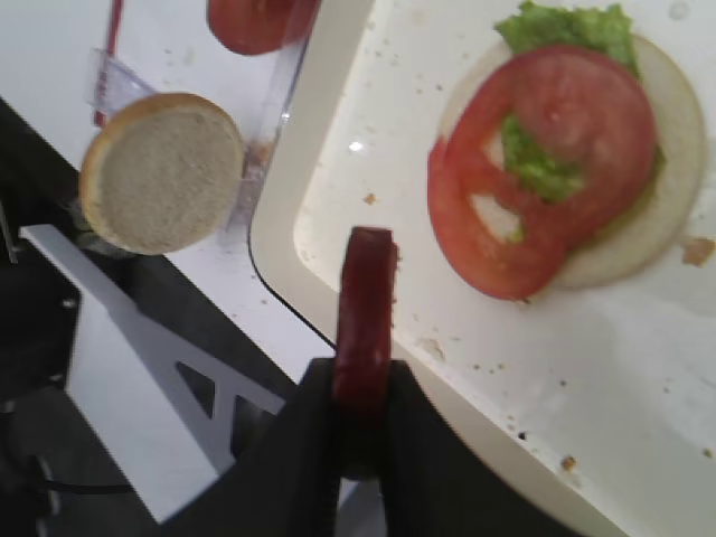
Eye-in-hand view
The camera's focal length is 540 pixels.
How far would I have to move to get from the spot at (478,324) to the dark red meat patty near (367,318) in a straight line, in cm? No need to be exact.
16
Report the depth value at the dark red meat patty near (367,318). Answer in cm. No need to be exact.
9
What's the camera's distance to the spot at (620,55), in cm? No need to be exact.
18
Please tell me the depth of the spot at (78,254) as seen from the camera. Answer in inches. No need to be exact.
16
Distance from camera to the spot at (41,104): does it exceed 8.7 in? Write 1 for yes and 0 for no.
1
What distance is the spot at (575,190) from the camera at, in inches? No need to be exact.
7
